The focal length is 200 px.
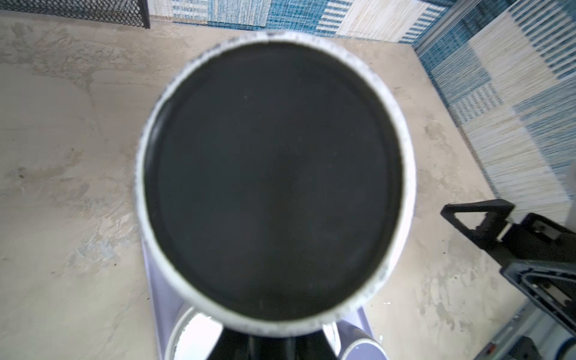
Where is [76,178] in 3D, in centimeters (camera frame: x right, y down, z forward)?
(-25.4, 0.7, 25.6)

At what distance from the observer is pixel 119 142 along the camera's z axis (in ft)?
0.937

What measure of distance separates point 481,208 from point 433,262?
0.194 meters

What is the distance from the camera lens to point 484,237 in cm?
26.9

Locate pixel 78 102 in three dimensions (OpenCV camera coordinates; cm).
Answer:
(-28.0, -9.4, 28.5)

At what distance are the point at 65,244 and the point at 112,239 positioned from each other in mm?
45

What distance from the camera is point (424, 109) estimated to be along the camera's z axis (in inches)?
22.32

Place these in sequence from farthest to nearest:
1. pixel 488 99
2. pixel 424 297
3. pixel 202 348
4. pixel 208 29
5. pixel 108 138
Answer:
1. pixel 488 99
2. pixel 208 29
3. pixel 424 297
4. pixel 108 138
5. pixel 202 348

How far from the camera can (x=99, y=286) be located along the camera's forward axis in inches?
9.10

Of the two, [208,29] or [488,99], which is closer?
[208,29]

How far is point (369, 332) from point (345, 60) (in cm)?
37.9

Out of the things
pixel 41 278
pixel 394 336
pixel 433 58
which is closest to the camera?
pixel 41 278

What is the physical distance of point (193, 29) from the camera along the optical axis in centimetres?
39.3

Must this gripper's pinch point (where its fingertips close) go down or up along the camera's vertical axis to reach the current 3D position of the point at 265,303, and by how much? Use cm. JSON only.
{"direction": "up", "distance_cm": 1.7}

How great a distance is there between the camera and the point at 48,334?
207 mm

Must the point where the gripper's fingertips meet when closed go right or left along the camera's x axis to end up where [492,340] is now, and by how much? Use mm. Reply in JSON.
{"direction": "right", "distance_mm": 415}

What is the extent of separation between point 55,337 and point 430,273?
557mm

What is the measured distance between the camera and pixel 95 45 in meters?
0.321

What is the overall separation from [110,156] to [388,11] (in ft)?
2.318

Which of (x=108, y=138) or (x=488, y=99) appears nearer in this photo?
(x=108, y=138)

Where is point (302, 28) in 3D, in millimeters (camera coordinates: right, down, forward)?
(66, -342, 510)

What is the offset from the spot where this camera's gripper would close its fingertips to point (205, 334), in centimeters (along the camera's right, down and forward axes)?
(-6.2, 8.4, 8.7)

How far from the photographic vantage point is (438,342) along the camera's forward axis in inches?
13.73

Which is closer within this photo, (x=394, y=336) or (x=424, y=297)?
(x=394, y=336)

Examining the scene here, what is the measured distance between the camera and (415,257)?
1.283ft

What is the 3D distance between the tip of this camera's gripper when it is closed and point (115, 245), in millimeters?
251

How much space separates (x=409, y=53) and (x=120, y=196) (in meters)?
0.832
